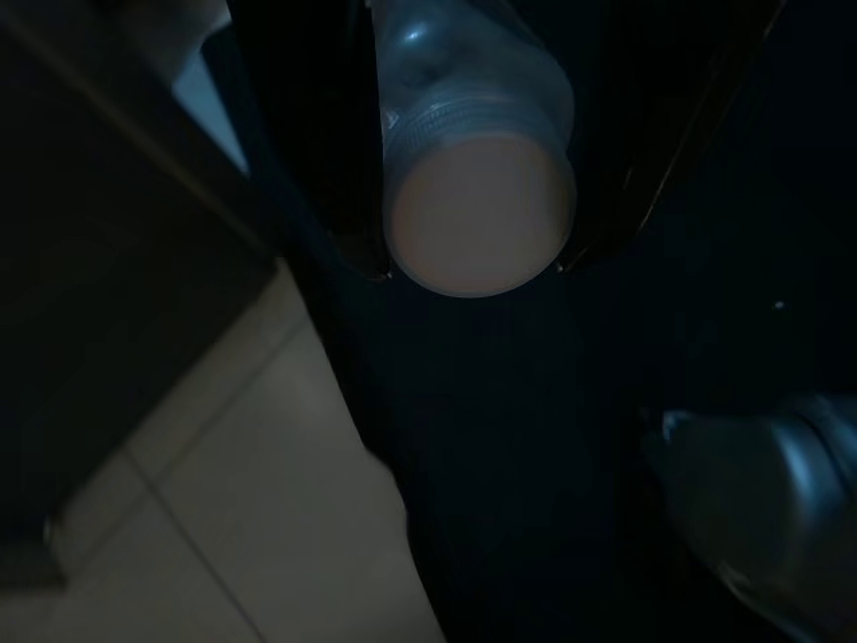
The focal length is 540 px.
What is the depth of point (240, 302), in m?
0.83
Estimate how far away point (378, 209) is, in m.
0.08
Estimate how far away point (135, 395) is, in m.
0.82
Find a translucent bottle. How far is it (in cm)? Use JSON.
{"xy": [477, 103], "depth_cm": 7.4}
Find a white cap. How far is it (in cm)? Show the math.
Position in the image: (480, 213)
Opposite edges: (387, 240), (574, 193)
Size in the image = sqrt((574 - 387)**2 + (240 - 193)**2) = 193 px
Real size ~ 3.1 cm
Distance = focal length * real size / size in the image = 540 * 3.1 / 193 = 8.7 cm
